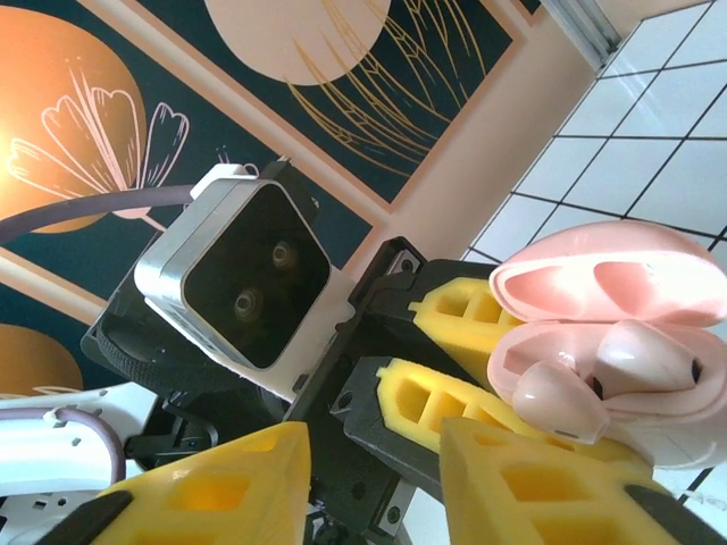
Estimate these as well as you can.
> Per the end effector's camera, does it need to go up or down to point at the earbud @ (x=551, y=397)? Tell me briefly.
That's a move up.
